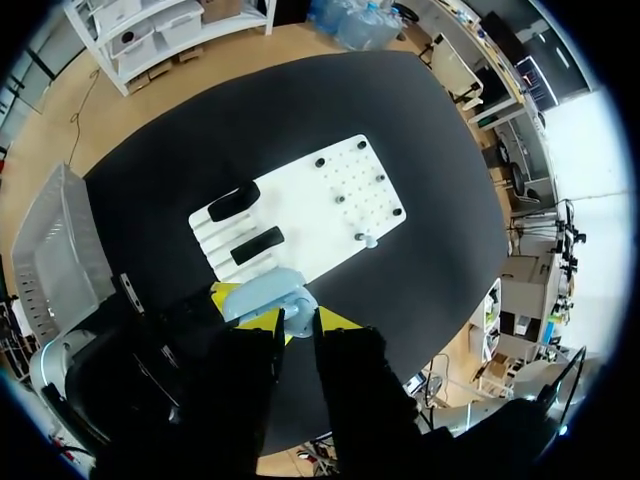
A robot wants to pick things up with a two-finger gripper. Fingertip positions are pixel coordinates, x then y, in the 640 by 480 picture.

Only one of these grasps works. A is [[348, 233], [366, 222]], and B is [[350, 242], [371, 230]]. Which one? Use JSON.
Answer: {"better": "B", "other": "misses"}

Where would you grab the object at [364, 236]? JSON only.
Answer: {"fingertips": [[352, 246], [371, 233]]}

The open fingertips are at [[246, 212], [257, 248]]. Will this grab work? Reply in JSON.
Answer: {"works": false, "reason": "finger_hits_object"}

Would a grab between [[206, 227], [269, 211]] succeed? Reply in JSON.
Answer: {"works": false, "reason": "slips"}

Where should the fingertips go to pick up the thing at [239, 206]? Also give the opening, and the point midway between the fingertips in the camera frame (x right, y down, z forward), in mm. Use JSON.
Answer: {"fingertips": [[227, 188], [243, 221]], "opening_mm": 49, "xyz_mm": [-92, -37, 257]}

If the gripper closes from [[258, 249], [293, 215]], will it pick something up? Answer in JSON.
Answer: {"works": false, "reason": "slips"}

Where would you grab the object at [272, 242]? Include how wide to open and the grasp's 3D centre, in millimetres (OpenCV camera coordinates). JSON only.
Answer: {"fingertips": [[249, 230], [264, 260]], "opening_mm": 42, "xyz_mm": [-64, 15, 262]}

